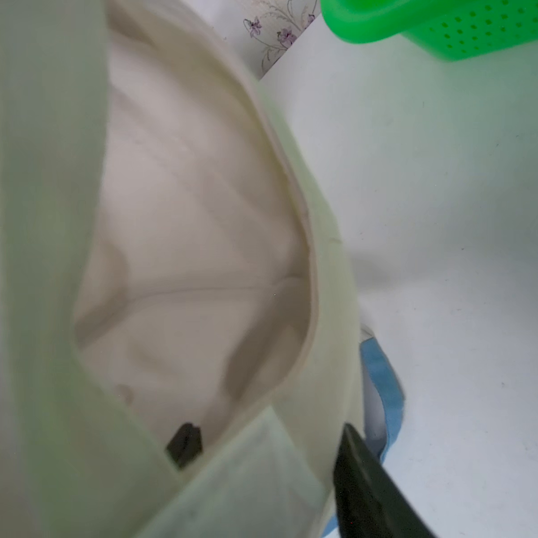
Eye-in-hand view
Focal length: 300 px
Lining my fingers up with the green basket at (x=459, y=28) takes a sideways move of 11.5 cm right.
The axial distance from the jaws to the green basket is 15.6 cm.
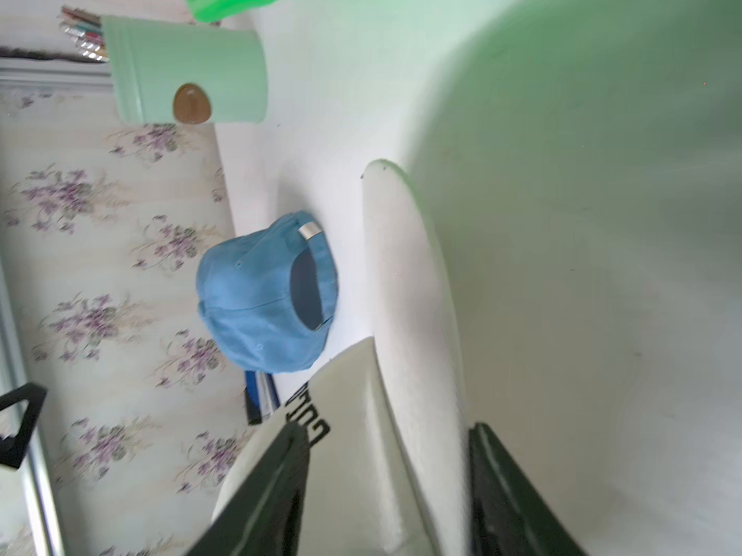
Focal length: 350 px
Lining my fingers up with the blue cap takes a sideways move of 11.6 cm left.
The axial distance from the jaws to the blue cap is 21.3 cm.
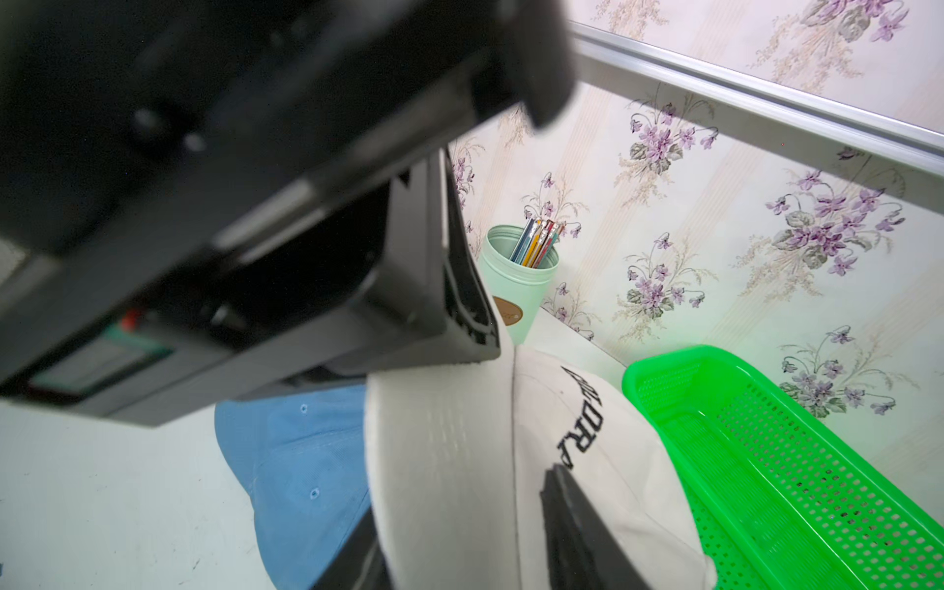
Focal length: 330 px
Lining my fingers up with the brim at (x=434, y=531) takes a sideways move of 0.9 cm left.
